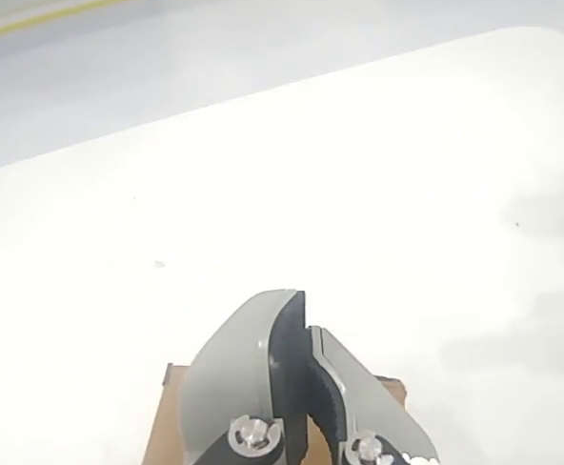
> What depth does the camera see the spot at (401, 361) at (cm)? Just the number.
25.4
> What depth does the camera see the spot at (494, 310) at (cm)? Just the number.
27.2
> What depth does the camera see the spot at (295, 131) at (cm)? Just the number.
43.0
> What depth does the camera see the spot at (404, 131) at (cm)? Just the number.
41.6
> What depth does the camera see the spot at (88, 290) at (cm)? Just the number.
32.1
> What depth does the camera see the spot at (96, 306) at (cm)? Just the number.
30.9
